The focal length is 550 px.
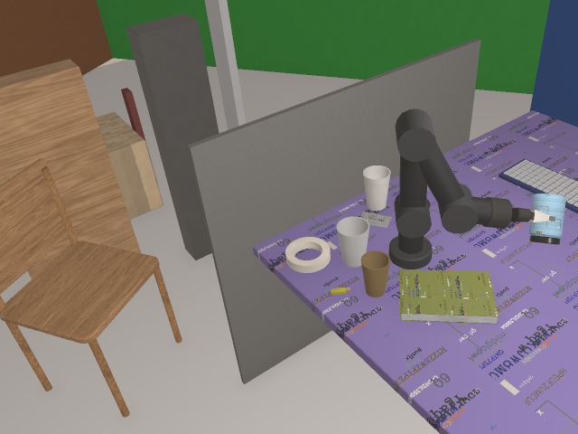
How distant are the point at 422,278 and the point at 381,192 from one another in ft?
1.04

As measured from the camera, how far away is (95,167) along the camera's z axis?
8.219 feet

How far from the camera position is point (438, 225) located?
1472 mm

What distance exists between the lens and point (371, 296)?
4.195 ft

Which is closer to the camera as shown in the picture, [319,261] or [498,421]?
[498,421]

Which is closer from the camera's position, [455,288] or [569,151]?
[455,288]

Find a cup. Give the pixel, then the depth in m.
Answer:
(375, 277), 1.229 m

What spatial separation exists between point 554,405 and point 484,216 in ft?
1.39

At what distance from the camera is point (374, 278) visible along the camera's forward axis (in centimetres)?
123.4

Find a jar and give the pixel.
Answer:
(549, 227)

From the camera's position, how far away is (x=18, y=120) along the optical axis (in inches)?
88.06

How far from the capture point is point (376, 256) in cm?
127.0

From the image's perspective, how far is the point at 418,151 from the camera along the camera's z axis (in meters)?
1.15

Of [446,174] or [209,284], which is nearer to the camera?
[446,174]

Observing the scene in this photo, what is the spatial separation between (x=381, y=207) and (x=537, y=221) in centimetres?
45.1

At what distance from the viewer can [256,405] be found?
6.898ft

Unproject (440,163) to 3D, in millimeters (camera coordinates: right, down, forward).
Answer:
(331, -117, 1176)

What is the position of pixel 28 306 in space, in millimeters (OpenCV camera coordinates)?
(-925, 320, 1996)

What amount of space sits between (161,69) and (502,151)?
1.38 m

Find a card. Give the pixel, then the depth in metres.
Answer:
[377,219], 1.519 metres
